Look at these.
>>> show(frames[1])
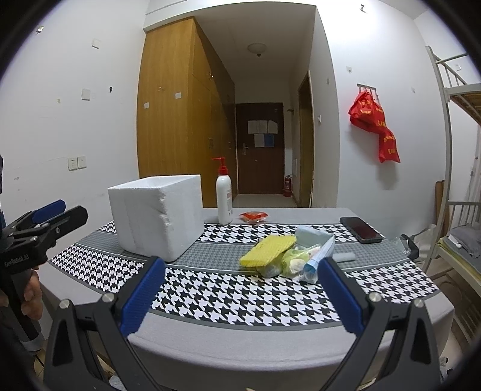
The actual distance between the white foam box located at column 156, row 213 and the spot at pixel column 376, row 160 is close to 64 inches.
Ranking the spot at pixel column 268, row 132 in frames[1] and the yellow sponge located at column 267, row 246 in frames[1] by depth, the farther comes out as the spot at pixel column 268, row 132 in frames[1].
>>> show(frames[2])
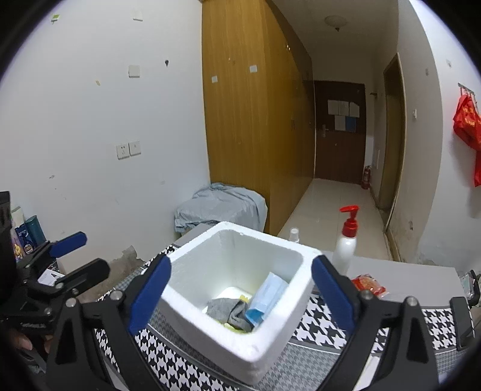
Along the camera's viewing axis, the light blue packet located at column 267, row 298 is 8 inches out.
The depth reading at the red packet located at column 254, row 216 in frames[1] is 22 inches.
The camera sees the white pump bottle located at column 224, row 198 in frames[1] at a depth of 21 inches.
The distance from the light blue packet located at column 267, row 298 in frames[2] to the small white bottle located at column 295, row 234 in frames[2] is 6 inches.
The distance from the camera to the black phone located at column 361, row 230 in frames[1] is 17 inches.
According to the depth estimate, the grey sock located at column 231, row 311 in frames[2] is 11 inches from the camera.
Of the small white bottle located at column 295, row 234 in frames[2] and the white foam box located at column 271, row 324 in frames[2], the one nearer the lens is the white foam box.
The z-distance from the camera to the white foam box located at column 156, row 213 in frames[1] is 13 inches.
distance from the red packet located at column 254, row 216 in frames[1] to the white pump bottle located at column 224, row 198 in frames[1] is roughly 4 inches
